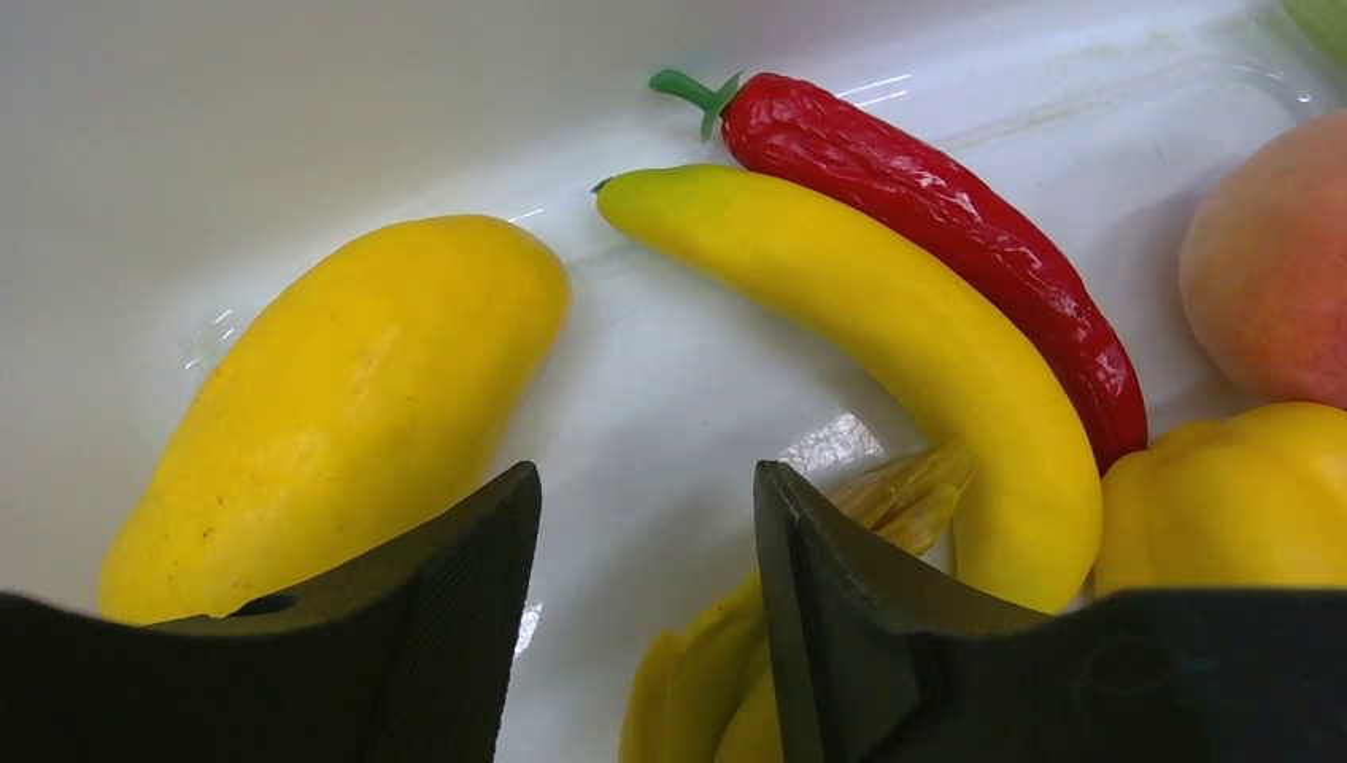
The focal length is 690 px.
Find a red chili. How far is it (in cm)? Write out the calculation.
Pixel: (798, 134)
Edge pixels: (748, 79), (1146, 414)
Apparent span = sqrt((1146 - 748)^2 + (414 - 79)^2) = 520 px
True span ≈ 12.5 cm
Distance from the camera = focal length * true span / apparent span = 690 * 12.5 / 520 = 16.6 cm
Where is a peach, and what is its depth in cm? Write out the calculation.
Pixel: (1265, 242)
Edge pixels: (1262, 148), (1262, 396)
Apparent span = 396 - 148 = 248 px
True span ≈ 5.3 cm
Distance from the camera = focal length * true span / apparent span = 690 * 5.3 / 248 = 14.7 cm
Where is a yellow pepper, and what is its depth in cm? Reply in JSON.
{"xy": [1227, 499], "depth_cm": 13.1}
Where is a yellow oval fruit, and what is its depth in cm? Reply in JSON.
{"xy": [334, 441], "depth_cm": 13.7}
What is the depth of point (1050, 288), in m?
0.16
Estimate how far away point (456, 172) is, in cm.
18.3
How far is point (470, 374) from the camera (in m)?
0.15
